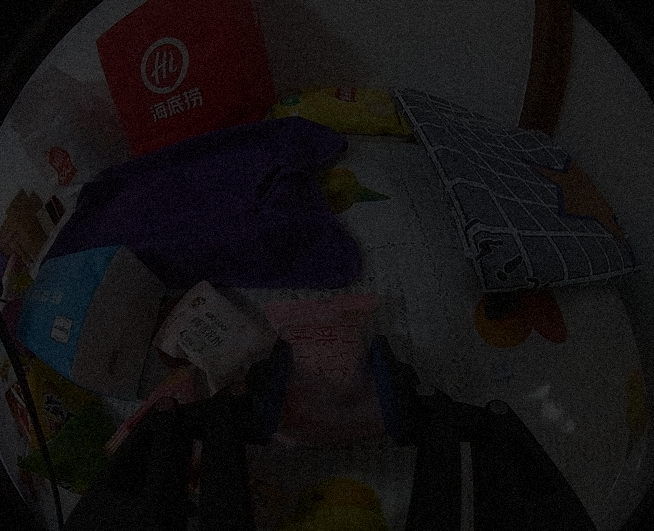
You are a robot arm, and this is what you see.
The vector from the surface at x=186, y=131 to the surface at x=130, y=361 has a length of 0.301 m.
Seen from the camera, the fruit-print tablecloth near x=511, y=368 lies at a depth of 0.109 m.
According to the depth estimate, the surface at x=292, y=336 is 0.115 m from the camera.
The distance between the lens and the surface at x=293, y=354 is 0.111 m.
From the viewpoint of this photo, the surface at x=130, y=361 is 0.110 m away.
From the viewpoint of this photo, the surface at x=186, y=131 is 0.259 m away.
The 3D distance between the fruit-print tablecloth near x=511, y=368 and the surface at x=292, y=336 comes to 0.122 m.
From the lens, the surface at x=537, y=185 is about 0.187 m away.
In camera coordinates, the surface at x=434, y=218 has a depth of 0.181 m.
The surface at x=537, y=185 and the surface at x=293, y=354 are 0.280 m apart.
